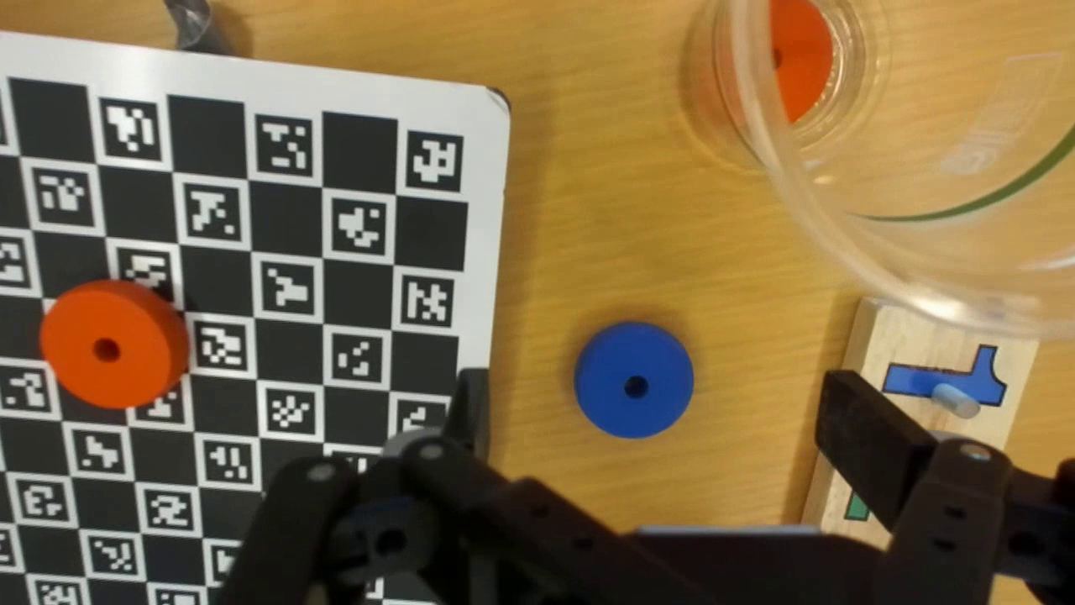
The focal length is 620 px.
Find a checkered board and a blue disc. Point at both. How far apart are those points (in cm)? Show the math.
Checkered board: at (353, 295), depth ≈ 17.9 cm
Blue disc: at (635, 379), depth ≈ 19.9 cm
Offset across the image ≈ 8.9 cm
Depth offset = 19.9 − 17.9 = 2.0 cm
Straight-line distance = √(offset across the image² + depth offset²) = √(8.9² + 2.0²) = 9.1 cm
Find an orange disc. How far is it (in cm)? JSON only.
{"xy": [801, 55], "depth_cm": 16.8}
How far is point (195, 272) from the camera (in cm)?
17.6
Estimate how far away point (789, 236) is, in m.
0.194
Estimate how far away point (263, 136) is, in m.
0.164
